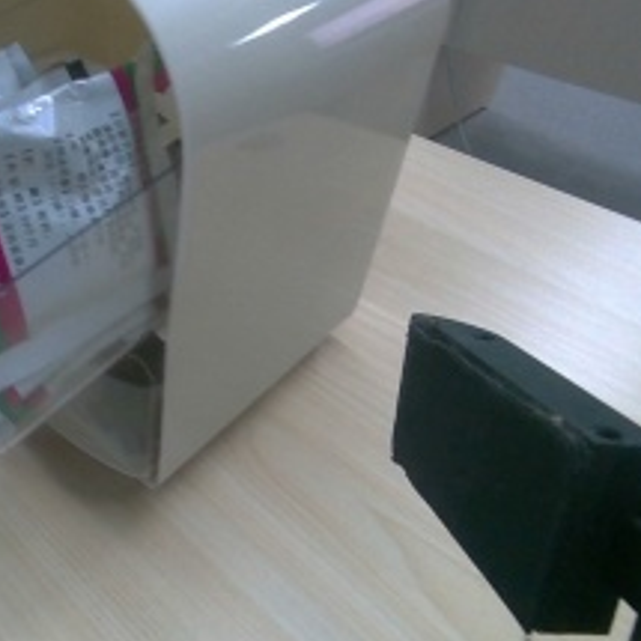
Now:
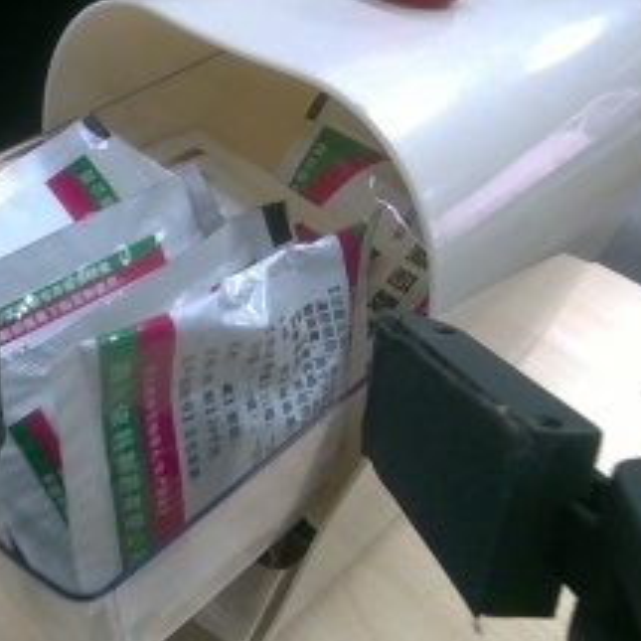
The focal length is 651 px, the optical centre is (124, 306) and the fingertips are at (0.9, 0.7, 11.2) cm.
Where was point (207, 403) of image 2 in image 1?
[17, 203]
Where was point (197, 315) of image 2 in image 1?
out of view
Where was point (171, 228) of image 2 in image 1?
[1, 93]
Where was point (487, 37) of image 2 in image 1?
out of view
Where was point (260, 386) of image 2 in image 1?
[63, 191]
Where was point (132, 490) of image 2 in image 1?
out of view
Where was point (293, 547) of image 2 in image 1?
[154, 367]
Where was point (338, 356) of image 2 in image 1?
[128, 168]
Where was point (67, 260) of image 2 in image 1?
out of view
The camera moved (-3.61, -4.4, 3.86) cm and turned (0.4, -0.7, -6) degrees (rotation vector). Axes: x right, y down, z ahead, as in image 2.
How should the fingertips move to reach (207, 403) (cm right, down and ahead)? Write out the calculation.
Match in image 1: (17, 203)
Lens distortion: small
Corrected for the turn = (17, 203) rotated by (-0.4, 0.7, 6) degrees = (36, 198)
Disparity in y = 198 - 403 = -205 px
Pixels from centre = 198 - 306 = -108 px
Depth = (focal length * move down - pixels from centre * move ahead) / disparity = (651 * (-4.4) - (-108) * 3.86) / (-205) = (-2864.4 - (-416.88)) / (-205) = -2447.52 / (-205) = 11.9 cm
Right of the camera = (x - centre x) * depth / focal length = (207 - 124) * 11.9 / 651 = 1.5 cm
Down from the camera = (y - centre y) * depth / focal length = (403 - 306) * 11.9 / 651 = 1.8 cm
From the fingertips = (right, down, depth) - fingertips = (1.5, 1.8, 11.9) - (0.9, 0.7, 11.2) = (0.6, 1.1, 0.7) cm
Between the fingers? maybe
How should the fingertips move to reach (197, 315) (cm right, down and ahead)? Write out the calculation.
Match in image 1: out of view, so can't triangulate
Depth by eye: about 10.9 cm
Right of the camera = (x - centre x) * depth / focal length = (197 - 124) * 10.9 / 651 = 1.2 cm
Down from the camera = (y - centre y) * depth / focal length = (315 - 306) * 10.9 / 651 = 0.2 cm
From the fingertips = (right, down, depth) - fingertips = (1.2, 0.2, 10.9) - (0.9, 0.7, 11.2) = (0.3, -0.5, -0.3) cm
Between the fingers? yes
